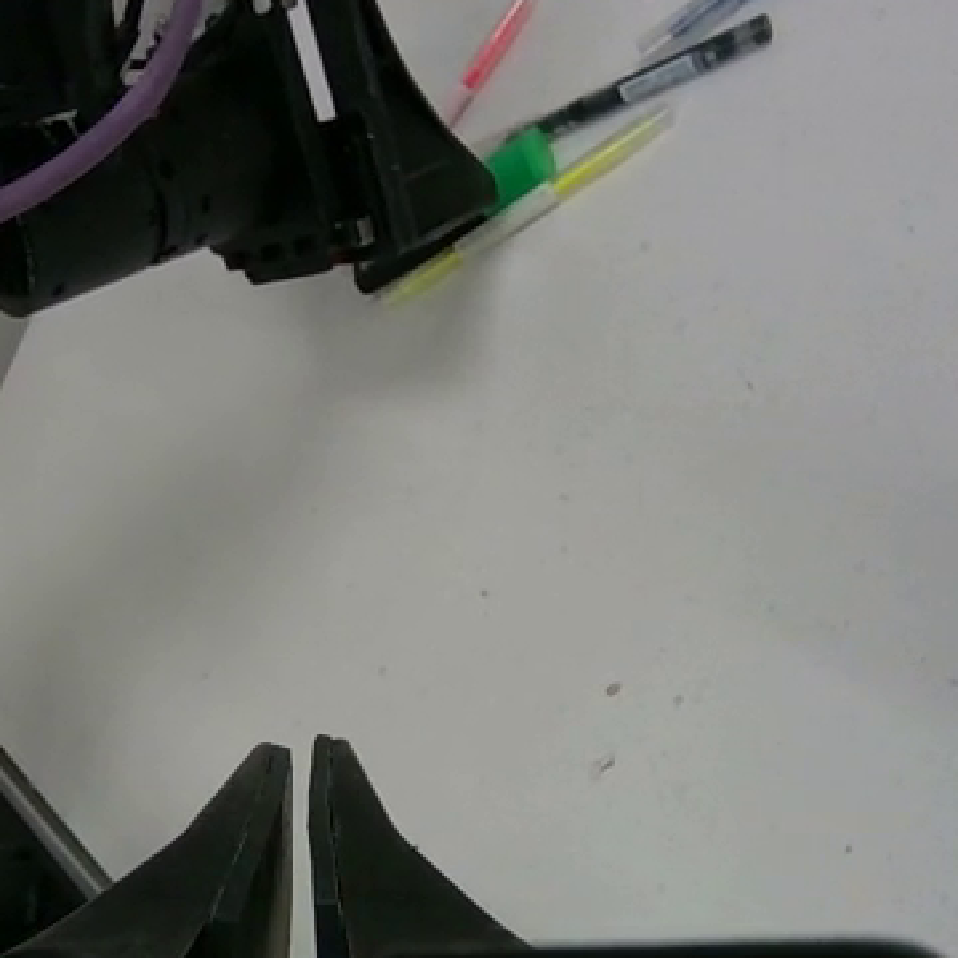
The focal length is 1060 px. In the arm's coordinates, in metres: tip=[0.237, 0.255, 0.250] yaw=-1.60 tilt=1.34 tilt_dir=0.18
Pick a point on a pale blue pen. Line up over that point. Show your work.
Pale blue pen: at (650, 41)
Where the gripper would land: (836, 908)
Offset right in the image: about -0.001 m
Offset up in the image: about 0.335 m
Image right, in the arm's axes = (cos(yaw), sin(yaw)) = (cos(-1.60), sin(-1.60)) = (-0.029, -1.000)
Image up, in the arm's axes = (-sin(yaw), cos(yaw)) = (1.000, -0.029)
Move = offset right * image right + offset up * image up = -0.001 * (-0.029, -1.000) + 0.335 * (1.000, -0.029) = (0.335, -0.009) m
Target = tip + move = (0.237, 0.255) + (0.335, -0.009) = (0.572, 0.246) m
Distance to move = sqrt(0.335^2 + (-0.009)^2) = 0.335 m
Lined up to begin with (within 0.02 m)? 0.335 >= 0.02, so no
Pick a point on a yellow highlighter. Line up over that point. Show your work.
Yellow highlighter: at (509, 222)
Where the gripper would land: (836, 908)
Offset right in the image: about -0.074 m
Offset up in the image: about 0.289 m
Image right, in the arm's axes = (cos(yaw), sin(yaw)) = (cos(-1.60), sin(-1.60)) = (-0.029, -1.000)
Image up, in the arm's axes = (-sin(yaw), cos(yaw)) = (1.000, -0.029)
Move = offset right * image right + offset up * image up = -0.074 * (-0.029, -1.000) + 0.289 * (1.000, -0.029) = (0.291, 0.066) m
Target = tip + move = (0.237, 0.255) + (0.291, 0.066) = (0.528, 0.321) m
Distance to move = sqrt(0.291^2 + 0.066^2) = 0.298 m
Lined up to begin with (within 0.02 m)? 0.298 >= 0.02, so no
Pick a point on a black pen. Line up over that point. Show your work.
Black pen: at (727, 46)
Where the gripper would land: (836, 908)
Offset right in the image: about 0.027 m (as if seen from straight overhead; perspective puts the point's pixel left of the landing spot)
Offset up in the image: about 0.310 m
Image right, in the arm's axes = (cos(yaw), sin(yaw)) = (cos(-1.60), sin(-1.60)) = (-0.029, -1.000)
Image up, in the arm's axes = (-sin(yaw), cos(yaw)) = (1.000, -0.029)
Move = offset right * image right + offset up * image up = 0.027 * (-0.029, -1.000) + 0.310 * (1.000, -0.029) = (0.309, -0.036) m
Target = tip + move = (0.237, 0.255) + (0.309, -0.036) = (0.546, 0.219) m
Distance to move = sqrt(0.309^2 + (-0.036)^2) = 0.311 m
Lined up to begin with (within 0.02 m)? 0.311 >= 0.02, so no
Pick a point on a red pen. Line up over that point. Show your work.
Red pen: at (509, 27)
Where the gripper would land: (836, 908)
Offset right in the image: about -0.062 m
Offset up in the image: about 0.393 m
Image right, in the arm's axes = (cos(yaw), sin(yaw)) = (cos(-1.60), sin(-1.60)) = (-0.029, -1.000)
Image up, in the arm's axes = (-sin(yaw), cos(yaw)) = (1.000, -0.029)
Move = offset right * image right + offset up * image up = -0.062 * (-0.029, -1.000) + 0.393 * (1.000, -0.029) = (0.395, 0.051) m
Target = tip + move = (0.237, 0.255) + (0.395, 0.051) = (0.632, 0.306) m
Distance to move = sqrt(0.395^2 + 0.051^2) = 0.398 m
Lined up to begin with (within 0.02 m)? 0.398 >= 0.02, so no
